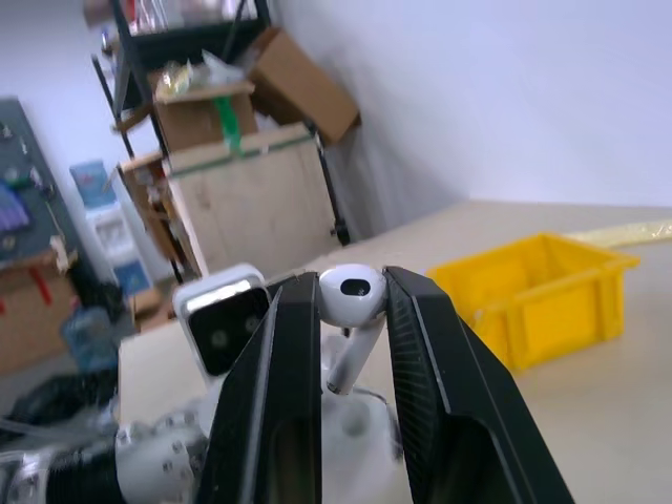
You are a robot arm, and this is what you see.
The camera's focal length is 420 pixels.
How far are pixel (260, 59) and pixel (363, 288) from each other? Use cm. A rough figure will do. 105 cm
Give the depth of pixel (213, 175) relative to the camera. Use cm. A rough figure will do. 102 cm
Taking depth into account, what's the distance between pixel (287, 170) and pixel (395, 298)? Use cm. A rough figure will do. 104 cm
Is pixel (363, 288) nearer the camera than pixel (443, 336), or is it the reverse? pixel (443, 336)
